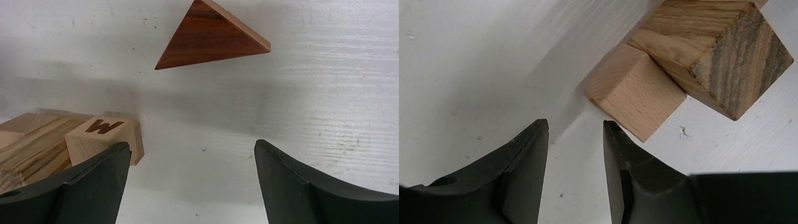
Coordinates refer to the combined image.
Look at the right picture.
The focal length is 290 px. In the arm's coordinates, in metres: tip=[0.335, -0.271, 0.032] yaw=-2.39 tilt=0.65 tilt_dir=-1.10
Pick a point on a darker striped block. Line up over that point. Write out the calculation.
Darker striped block: pixel (714, 53)
Spot straight below the gripper: (568, 114)
Offset right in the image ≈ 0.035 m
Offset up in the image ≈ 0.044 m
Image right, in the arm's axes = (cos(yaw), sin(yaw)) = (cos(-2.39), sin(-2.39)) = (-0.731, -0.683)
Image up, in the arm's axes = (-sin(yaw), cos(yaw)) = (0.683, -0.731)
Move = offset right × image right + offset up × image up = 0.035 × (-0.731, -0.683) + 0.044 × (0.683, -0.731) = (0.004, -0.056) m
Target = tip + move = (0.335, -0.271) + (0.004, -0.056) = (0.339, -0.327) m
Length of the move = √(0.004² + (-0.056)²) = 0.056 m
Lined up to begin with (within 0.02 m)? 0.056 ≥ 0.02, so no
